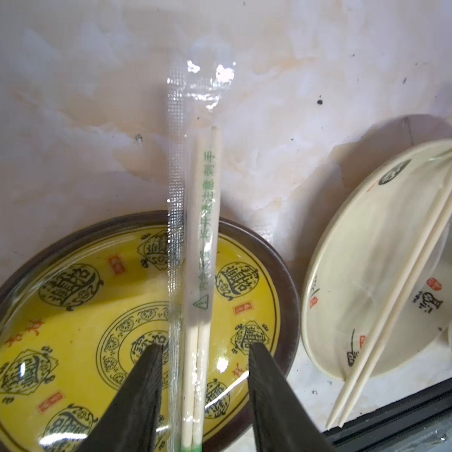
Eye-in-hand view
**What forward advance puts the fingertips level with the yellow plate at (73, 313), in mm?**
17 millimeters

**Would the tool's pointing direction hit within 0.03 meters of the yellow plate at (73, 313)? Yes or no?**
no

